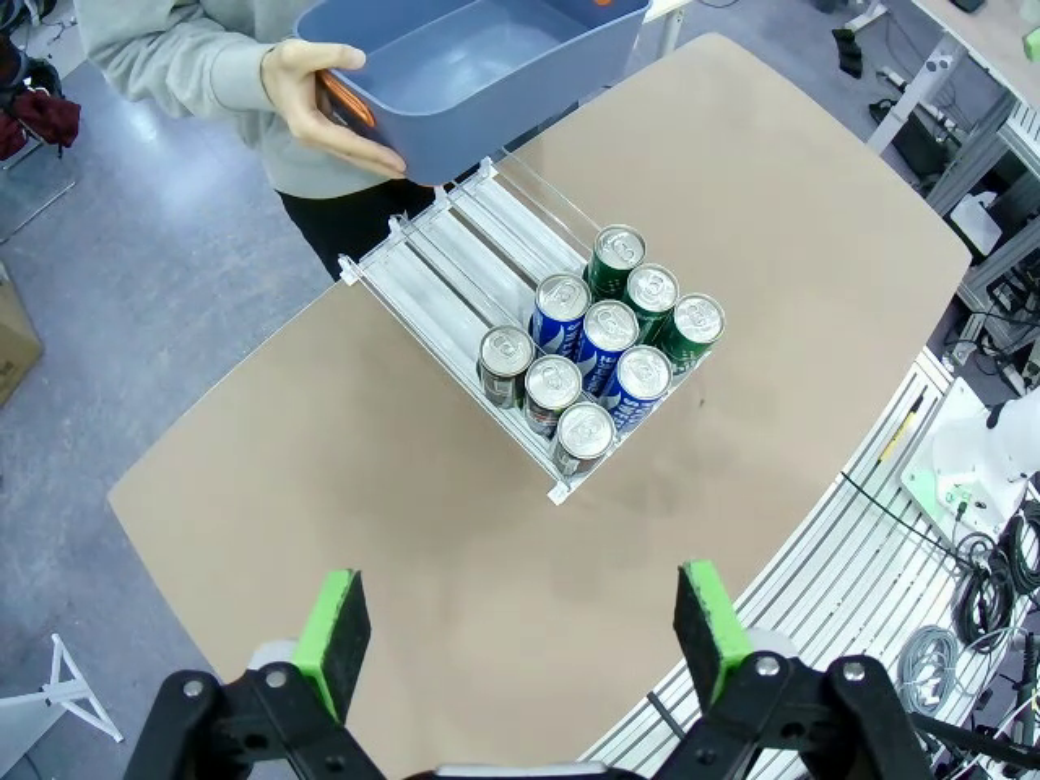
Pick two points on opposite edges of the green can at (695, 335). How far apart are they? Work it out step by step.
Real size: about 4.8 cm
Opposite edges: (671, 317), (711, 348)
Apparent size = sqrt((711 - 671)^2 + (348 - 317)^2) = 51 px
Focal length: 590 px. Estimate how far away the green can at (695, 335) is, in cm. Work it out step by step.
Distance from the camera = focal length * real size / apparent size = 590 * 4.8 / 51 = 55.5 cm
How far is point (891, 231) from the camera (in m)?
0.745
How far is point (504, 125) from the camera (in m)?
0.445
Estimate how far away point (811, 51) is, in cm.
205.0
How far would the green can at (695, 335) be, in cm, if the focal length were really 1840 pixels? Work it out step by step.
Distance from the camera = focal length * real size / apparent size = 1840 * 4.8 / 51 = 173.2 cm
